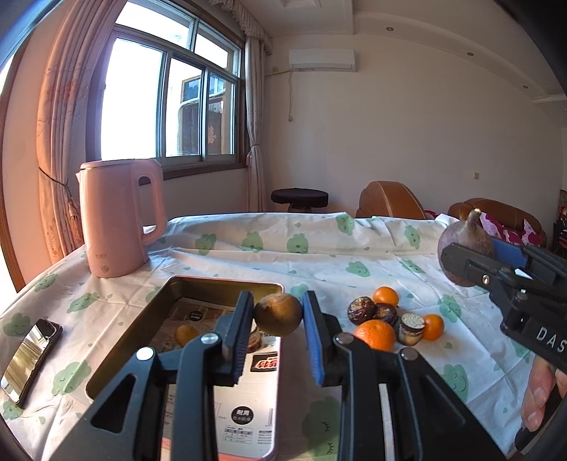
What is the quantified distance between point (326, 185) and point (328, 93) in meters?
1.15

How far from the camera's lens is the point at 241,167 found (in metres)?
2.23

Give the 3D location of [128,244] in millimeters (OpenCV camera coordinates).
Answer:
(-278, 3, 337)

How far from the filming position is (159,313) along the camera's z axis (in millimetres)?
223

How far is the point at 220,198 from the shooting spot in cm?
192.4

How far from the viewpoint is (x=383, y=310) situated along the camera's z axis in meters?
0.24

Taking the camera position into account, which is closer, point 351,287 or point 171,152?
point 351,287

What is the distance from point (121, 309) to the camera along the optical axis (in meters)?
0.24

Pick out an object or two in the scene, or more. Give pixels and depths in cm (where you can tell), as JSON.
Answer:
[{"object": "small brown round fruit", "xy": [278, 314], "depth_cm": 10.8}, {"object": "pink kettle", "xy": [119, 216], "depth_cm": 31.2}, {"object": "small round jar", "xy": [411, 328], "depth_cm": 19.4}, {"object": "small yellow fruit", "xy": [186, 334], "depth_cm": 19.6}, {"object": "phone", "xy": [30, 355]}, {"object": "open metal tin", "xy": [220, 282], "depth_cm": 26.0}]

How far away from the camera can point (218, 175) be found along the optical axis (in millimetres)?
1855

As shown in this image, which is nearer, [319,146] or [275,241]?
[275,241]

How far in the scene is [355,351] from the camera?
0.227 feet

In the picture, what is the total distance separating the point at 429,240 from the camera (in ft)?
1.48

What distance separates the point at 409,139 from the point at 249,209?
82.04 inches

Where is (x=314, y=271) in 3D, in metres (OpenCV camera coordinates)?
(0.066, 0.050, 0.376)

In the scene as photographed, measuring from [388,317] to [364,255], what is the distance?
22.3 cm

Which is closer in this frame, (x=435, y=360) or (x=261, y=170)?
(x=435, y=360)

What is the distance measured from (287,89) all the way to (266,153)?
2.898ft
